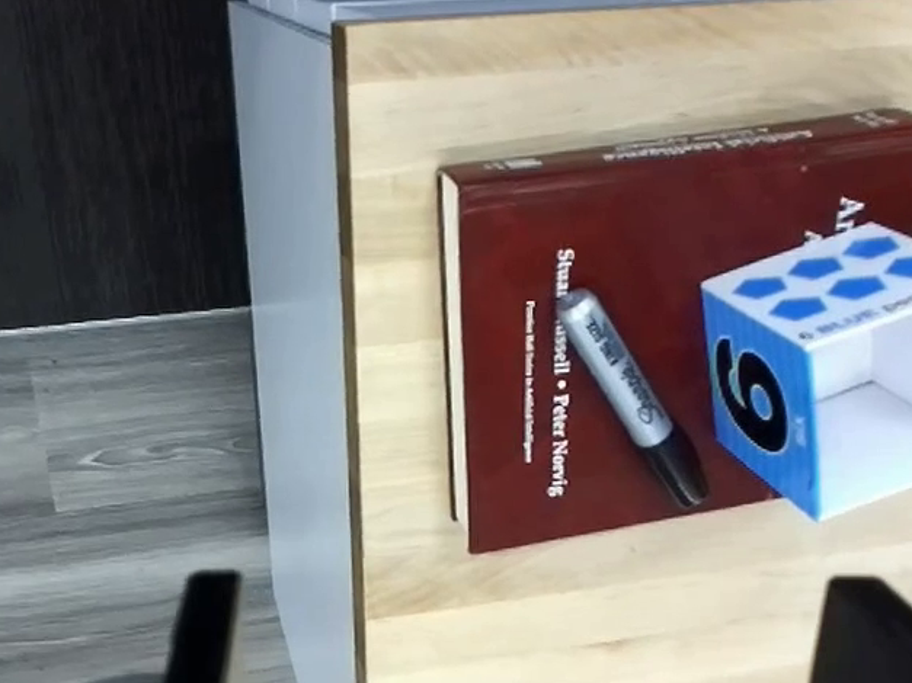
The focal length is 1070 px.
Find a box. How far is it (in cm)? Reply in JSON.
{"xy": [854, 323], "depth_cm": 44.9}
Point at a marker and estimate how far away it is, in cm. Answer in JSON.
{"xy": [666, 446], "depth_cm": 54.7}
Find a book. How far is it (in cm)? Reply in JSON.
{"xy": [589, 233], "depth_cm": 50.1}
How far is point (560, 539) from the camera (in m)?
0.62
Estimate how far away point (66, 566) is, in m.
1.55
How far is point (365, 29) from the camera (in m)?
0.48
